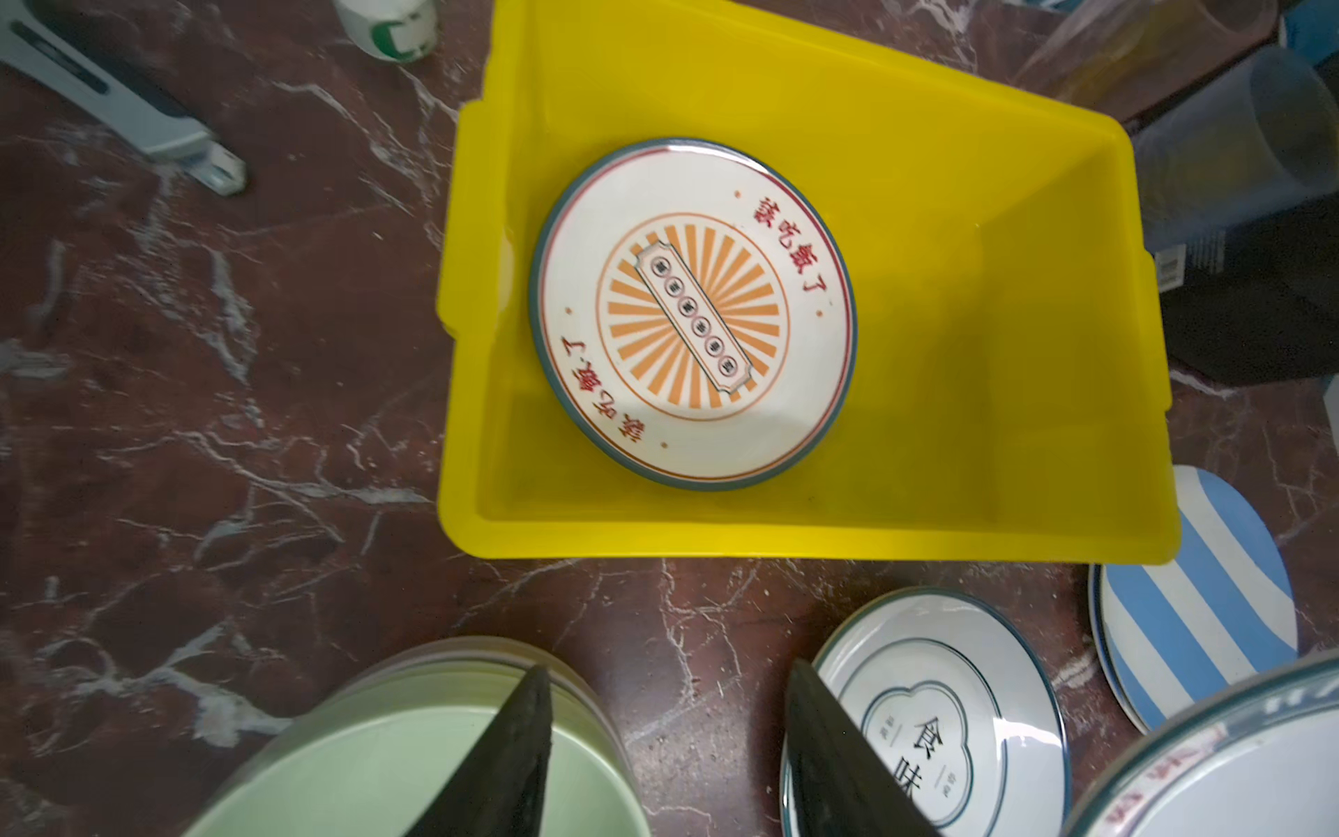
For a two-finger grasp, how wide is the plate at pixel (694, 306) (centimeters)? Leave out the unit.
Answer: 19.8
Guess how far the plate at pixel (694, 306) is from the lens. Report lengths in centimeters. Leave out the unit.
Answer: 29.1
